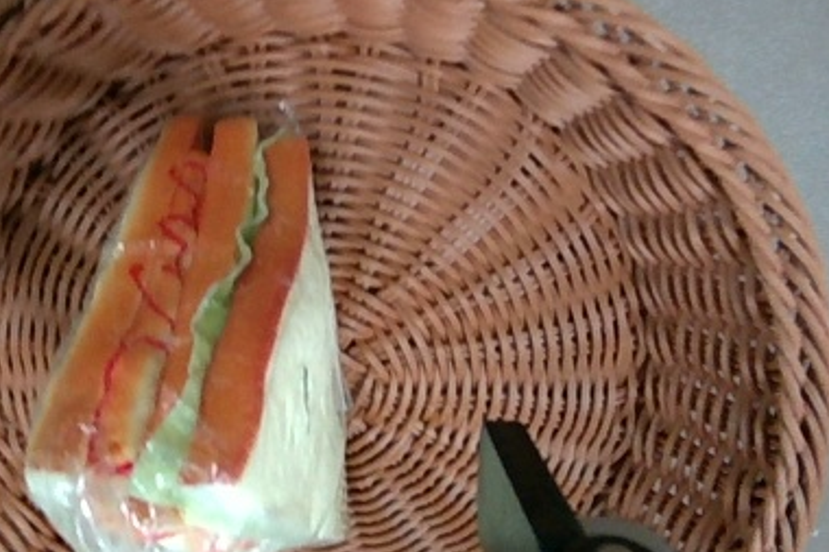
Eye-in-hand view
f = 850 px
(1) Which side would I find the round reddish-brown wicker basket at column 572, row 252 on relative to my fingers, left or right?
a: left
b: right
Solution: b
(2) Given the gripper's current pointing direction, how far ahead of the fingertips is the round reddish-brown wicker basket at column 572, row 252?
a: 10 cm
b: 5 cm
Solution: a
